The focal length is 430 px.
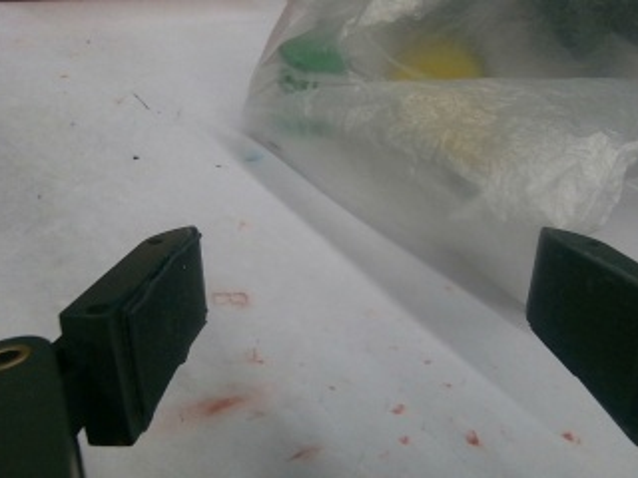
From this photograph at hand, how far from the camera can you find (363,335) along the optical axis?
6.78 inches

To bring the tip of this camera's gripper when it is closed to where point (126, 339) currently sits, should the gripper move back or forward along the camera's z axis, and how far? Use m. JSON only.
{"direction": "back", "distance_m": 0.042}

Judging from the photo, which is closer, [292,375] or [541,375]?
[292,375]

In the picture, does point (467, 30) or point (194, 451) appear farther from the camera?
point (467, 30)

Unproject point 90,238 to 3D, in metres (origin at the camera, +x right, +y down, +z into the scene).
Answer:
(-0.095, 0.000, 0.182)

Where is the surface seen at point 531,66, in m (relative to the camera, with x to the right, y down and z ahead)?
(0.120, -0.098, 0.240)

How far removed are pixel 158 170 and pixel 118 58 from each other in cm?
14.1

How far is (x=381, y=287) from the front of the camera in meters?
0.194

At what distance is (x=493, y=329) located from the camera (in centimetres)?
18.8

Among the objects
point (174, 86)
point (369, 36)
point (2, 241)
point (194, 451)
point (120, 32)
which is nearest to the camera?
point (194, 451)

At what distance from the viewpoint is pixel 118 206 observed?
19.9cm

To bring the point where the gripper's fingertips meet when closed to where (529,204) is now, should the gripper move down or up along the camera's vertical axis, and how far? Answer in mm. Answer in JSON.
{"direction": "up", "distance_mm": 23}

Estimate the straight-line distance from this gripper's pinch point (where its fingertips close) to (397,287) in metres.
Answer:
0.088

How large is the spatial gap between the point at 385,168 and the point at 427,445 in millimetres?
121

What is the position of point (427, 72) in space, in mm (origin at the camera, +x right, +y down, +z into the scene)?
(60, -92, 237)

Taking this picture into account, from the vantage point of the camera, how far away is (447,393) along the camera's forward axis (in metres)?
0.159

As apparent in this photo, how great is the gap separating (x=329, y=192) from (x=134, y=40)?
22.4 cm

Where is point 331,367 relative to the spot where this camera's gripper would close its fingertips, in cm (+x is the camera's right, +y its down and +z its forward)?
(-0.7, 3.9, 4.7)

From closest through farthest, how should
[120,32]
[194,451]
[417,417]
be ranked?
[194,451] → [417,417] → [120,32]

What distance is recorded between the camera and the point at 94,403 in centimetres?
6.9

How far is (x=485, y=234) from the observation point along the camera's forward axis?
18.3 centimetres

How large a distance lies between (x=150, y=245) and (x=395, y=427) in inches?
4.04

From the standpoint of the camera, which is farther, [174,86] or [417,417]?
[174,86]

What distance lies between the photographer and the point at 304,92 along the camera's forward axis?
9.10 inches

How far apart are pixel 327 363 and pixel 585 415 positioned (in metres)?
0.103

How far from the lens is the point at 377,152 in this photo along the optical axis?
0.205 meters

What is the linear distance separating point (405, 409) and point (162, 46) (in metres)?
0.326
